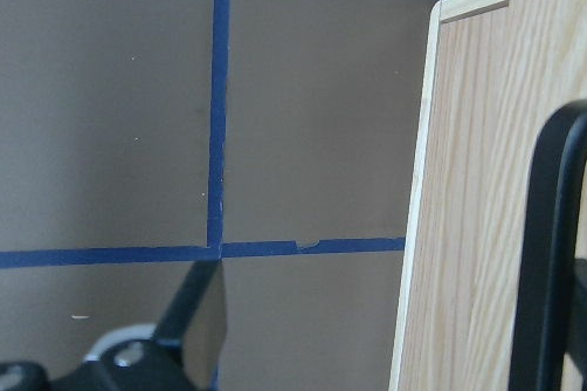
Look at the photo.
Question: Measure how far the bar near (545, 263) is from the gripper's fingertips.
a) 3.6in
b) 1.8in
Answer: b)

